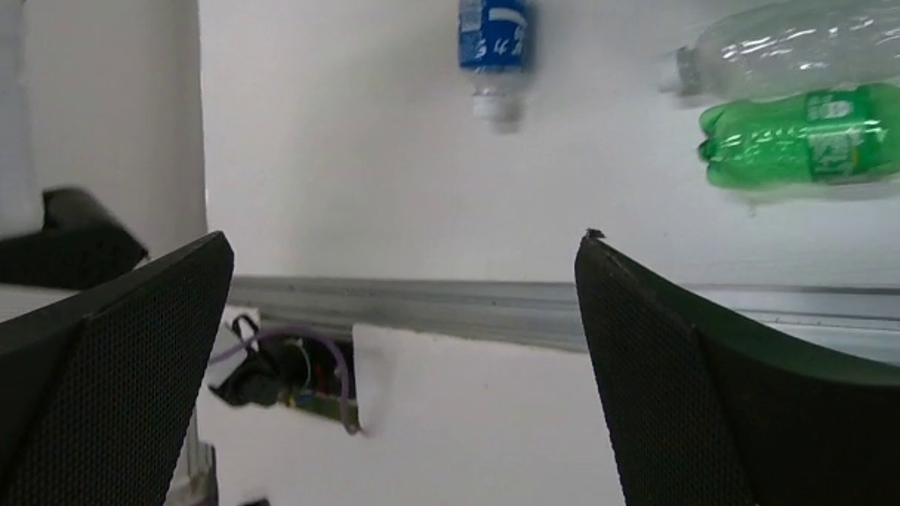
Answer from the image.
Input: If you reflected this image in a mirror held along its side edge, would the reflection show the translucent green bottle near column 804, row 136 to the right or left of the blue-label bottle near column 495, row 33?
Output: Left.
Input: If the blue-label bottle near column 495, row 33 were pushed sideways until it fit snugly against the translucent green bottle near column 804, row 136, which way would it travel in the photo, left or right?
Output: Right.
